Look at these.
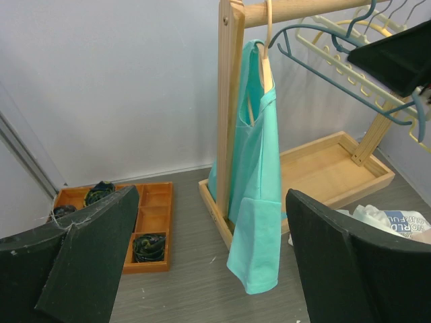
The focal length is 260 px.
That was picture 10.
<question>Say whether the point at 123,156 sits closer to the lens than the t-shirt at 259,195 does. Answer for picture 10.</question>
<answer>No</answer>
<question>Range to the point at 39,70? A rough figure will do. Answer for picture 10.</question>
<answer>61 cm</answer>
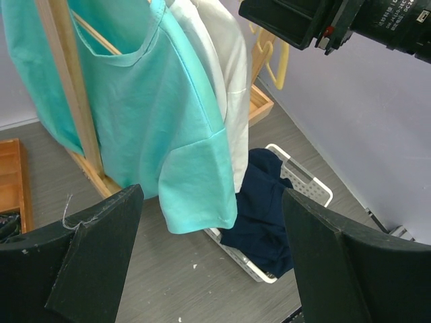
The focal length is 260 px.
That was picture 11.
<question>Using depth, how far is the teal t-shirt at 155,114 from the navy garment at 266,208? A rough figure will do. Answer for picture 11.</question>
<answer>28 cm</answer>
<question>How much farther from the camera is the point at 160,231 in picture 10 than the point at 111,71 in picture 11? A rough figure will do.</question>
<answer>41 cm</answer>
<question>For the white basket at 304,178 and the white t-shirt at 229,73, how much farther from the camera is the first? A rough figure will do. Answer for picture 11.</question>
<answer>40 cm</answer>
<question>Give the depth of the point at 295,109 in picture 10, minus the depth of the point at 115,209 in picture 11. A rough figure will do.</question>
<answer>75 cm</answer>
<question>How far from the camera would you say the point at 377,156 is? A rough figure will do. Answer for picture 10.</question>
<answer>94 cm</answer>
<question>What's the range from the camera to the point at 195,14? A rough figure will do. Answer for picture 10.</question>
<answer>60 cm</answer>
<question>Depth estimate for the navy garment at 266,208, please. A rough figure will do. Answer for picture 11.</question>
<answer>49 cm</answer>
